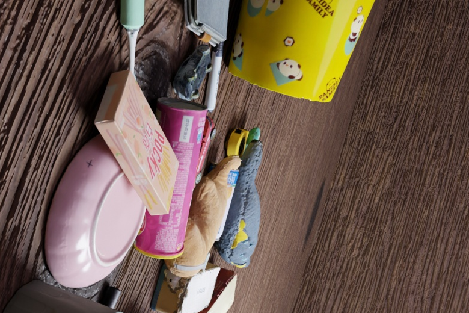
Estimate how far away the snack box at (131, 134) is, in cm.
63.1
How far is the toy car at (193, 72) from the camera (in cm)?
77.9
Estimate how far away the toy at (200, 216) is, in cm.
90.7
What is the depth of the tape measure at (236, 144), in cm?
106.0
